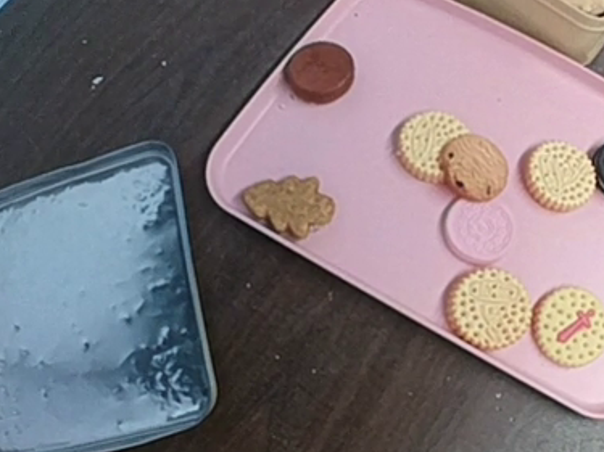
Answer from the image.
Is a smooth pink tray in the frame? Yes.
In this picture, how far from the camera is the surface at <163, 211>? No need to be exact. The photo places the surface at <163, 211> at a depth of 35 centimeters.
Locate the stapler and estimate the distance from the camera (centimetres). I don't see any stapler in this image.
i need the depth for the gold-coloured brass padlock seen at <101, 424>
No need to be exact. This photo doesn't show any gold-coloured brass padlock.
